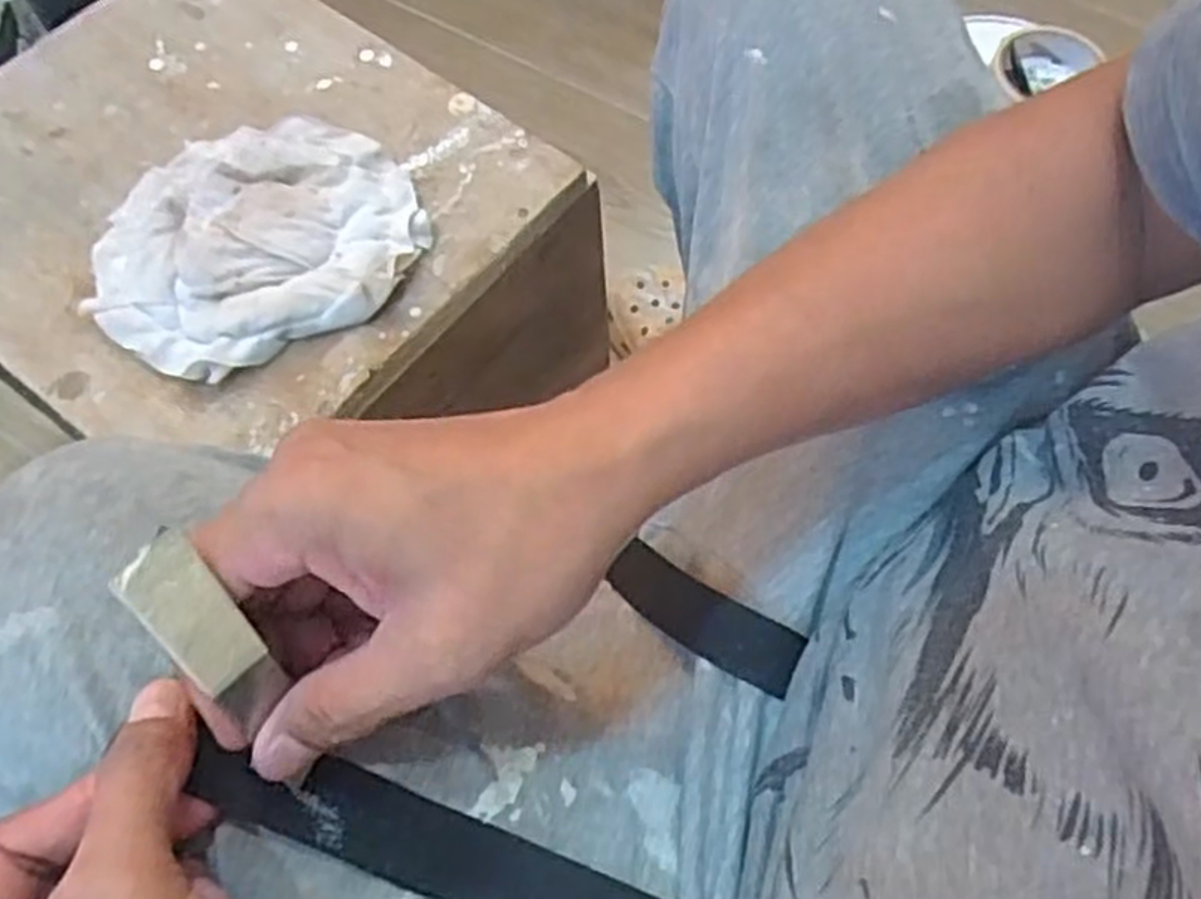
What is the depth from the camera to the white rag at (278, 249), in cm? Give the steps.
Edges: (84, 310), (410, 178)
Physical size parallel to the image plane: about 20.3 cm
Apparent size = sqrt((410 - 84)^2 + (310 - 178)^2) = 352 px
Focal length: about 960 px
Depth = focal length * physical size / apparent size = 960 * 20.3 / 352 = 55.4 cm
